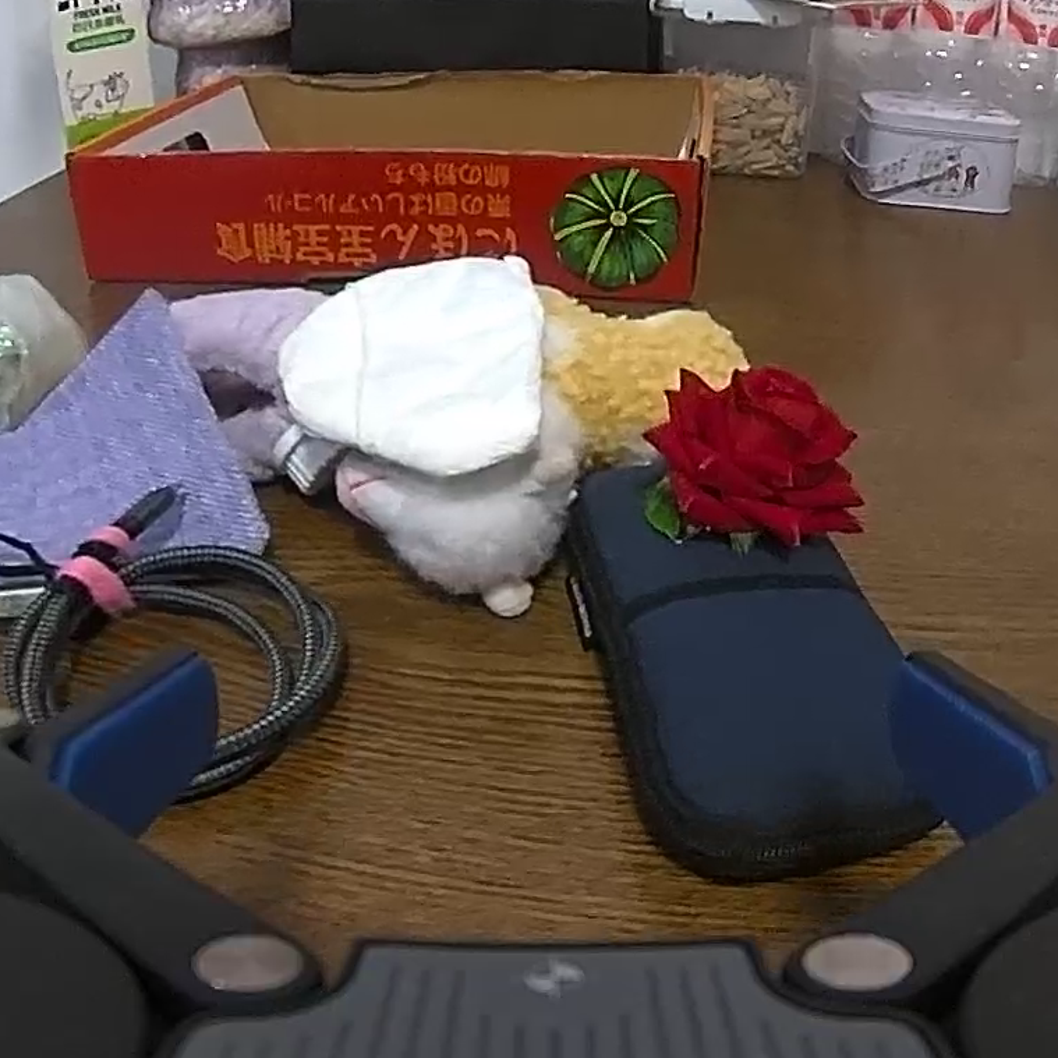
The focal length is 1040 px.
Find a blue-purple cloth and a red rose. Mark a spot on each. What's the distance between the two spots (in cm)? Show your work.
Blue-purple cloth: pixel (124, 424), depth: about 32.3 cm
Red rose: pixel (752, 450), depth: about 25.5 cm
Difference across the image: about 19.1 cm
Depth difference = 32.3 - 25.5 = 6.8 cm
Straight-line distance = sqrt(difference across the image^2 + depth difference^2) = sqrt(19.1^2 + 6.8^2) = 20.3 cm
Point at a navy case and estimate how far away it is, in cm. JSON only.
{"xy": [752, 671], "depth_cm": 22.3}
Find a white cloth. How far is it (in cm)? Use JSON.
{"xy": [418, 368], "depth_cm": 28.6}
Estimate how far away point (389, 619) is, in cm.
28.1
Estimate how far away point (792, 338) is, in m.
0.448
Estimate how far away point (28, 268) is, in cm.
54.7
